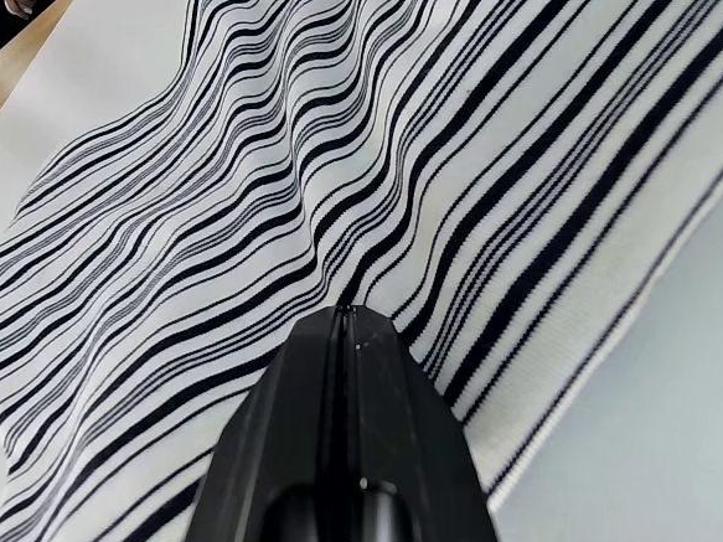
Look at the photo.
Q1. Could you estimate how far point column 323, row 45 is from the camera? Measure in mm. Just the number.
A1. 164

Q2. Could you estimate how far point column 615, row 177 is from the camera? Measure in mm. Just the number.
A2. 87

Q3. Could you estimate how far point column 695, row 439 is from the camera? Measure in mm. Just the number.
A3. 83

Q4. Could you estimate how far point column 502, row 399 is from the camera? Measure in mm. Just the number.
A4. 78

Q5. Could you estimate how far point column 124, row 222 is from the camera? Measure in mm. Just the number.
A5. 183

